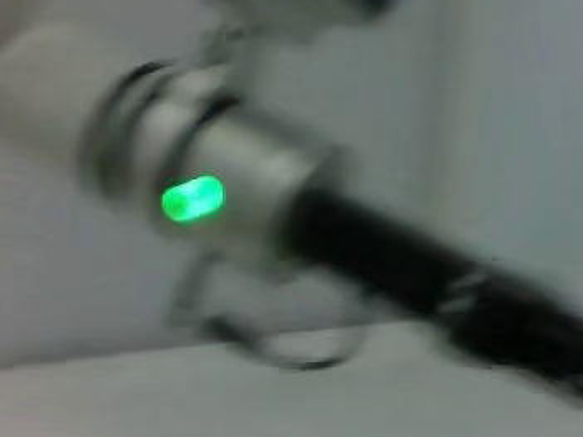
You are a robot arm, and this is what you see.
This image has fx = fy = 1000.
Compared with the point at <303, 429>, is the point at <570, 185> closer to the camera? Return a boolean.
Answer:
False
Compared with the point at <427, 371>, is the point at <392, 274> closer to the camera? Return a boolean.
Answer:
True
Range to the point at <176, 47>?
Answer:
73.5 cm
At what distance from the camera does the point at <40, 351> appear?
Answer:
70.9 cm
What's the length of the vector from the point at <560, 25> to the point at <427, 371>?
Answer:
25.5 cm
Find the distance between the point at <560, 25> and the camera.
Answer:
68.2 cm
